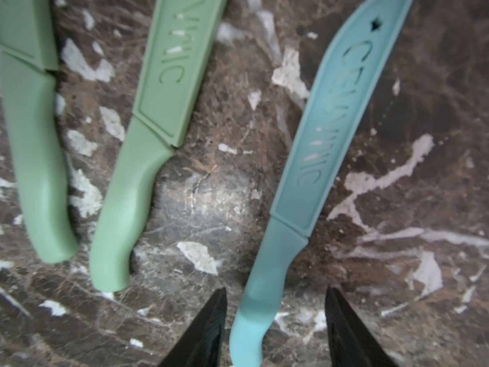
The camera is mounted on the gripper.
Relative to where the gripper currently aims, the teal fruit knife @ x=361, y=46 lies 0.027 m to the right and 0.095 m up.
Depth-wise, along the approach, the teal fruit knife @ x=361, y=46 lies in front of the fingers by 0.014 m.
